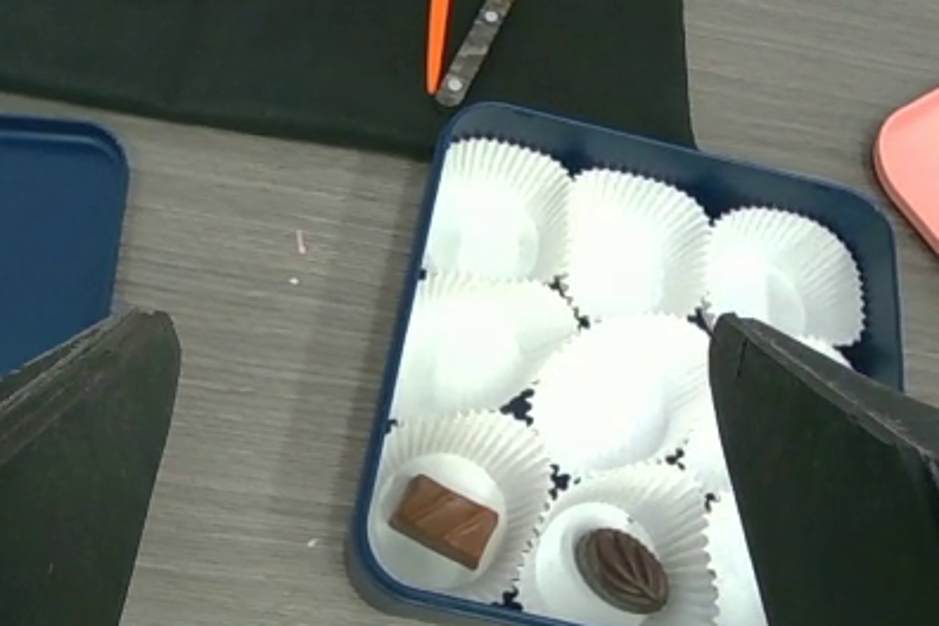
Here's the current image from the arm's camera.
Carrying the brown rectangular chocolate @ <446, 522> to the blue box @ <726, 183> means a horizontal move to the right in the frame.
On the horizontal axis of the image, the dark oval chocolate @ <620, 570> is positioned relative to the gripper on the right.
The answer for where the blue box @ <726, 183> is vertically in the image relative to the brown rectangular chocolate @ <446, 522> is up.
